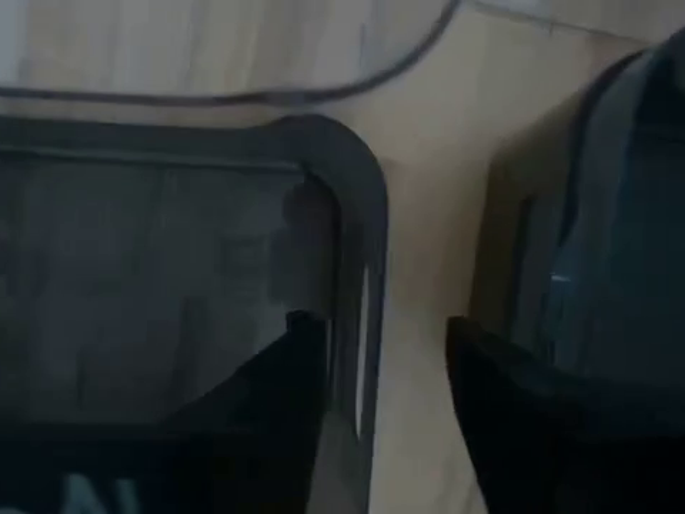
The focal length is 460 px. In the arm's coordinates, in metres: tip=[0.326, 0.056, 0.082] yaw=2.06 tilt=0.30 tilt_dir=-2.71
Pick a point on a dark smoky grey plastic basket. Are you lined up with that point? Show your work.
Dark smoky grey plastic basket: at (137, 271)
Spot straight below the gripper: (378, 304)
Offset right in the image ≈ -0.084 m
Offset up in the image ≈ 0.013 m
Image right, in the arm's axes = (cos(yaw), sin(yaw)) = (cos(2.06), sin(2.06)) = (-0.470, 0.883)
Image up, in the arm's axes = (-sin(yaw), cos(yaw)) = (-0.883, -0.470)
Move = offset right · image right + offset up · image up = -0.084 · (-0.470, 0.883) + 0.013 · (-0.883, -0.470) = (0.028, -0.080) m
Goal = tip + move = (0.326, 0.056) + (0.028, -0.080) = (0.354, -0.024) m
Length of the move = √(0.028² + (-0.080)²) = 0.085 m
Lined up (within 0.02 m)? 0.085 ≥ 0.02, so no
